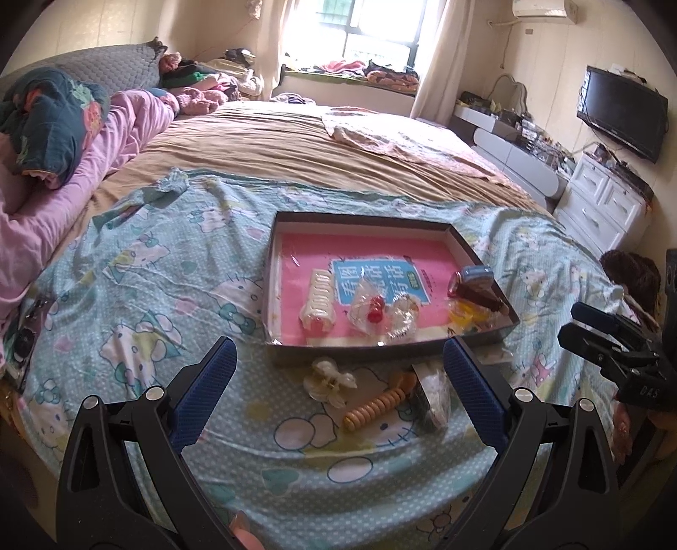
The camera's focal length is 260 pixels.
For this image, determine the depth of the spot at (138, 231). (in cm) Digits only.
33.9
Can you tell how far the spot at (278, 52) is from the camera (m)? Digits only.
1.776
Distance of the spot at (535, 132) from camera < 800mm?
no
